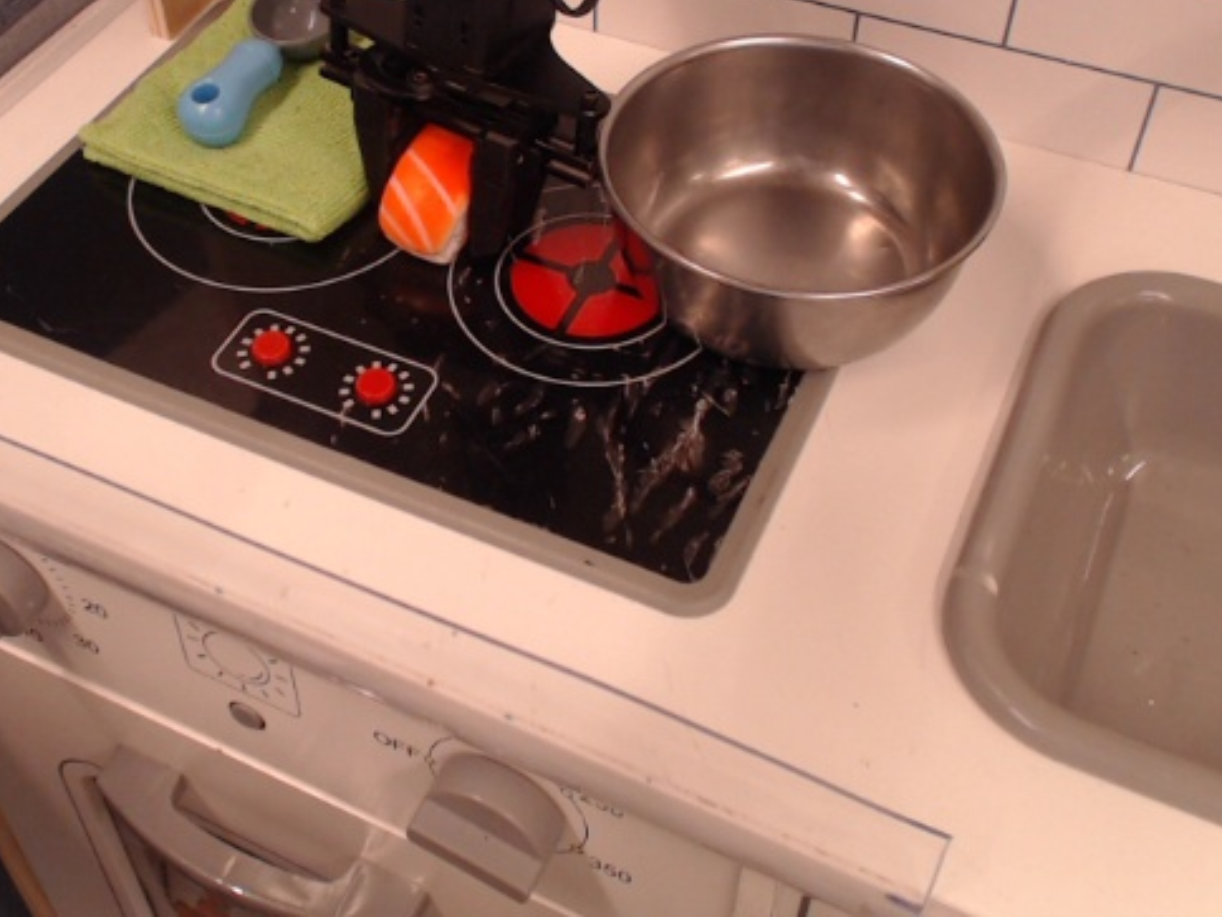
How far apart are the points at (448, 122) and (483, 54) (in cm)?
3.5
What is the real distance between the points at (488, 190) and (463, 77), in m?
0.04
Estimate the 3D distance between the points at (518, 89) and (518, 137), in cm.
1.5
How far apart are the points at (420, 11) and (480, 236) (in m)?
0.08
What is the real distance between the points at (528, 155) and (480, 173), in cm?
1.6
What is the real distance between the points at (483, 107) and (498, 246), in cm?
4.4
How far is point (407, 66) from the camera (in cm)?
48.9
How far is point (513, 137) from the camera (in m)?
0.46
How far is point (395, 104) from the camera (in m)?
0.48
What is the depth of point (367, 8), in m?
0.48
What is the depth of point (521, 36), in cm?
46.8
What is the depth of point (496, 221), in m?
0.48
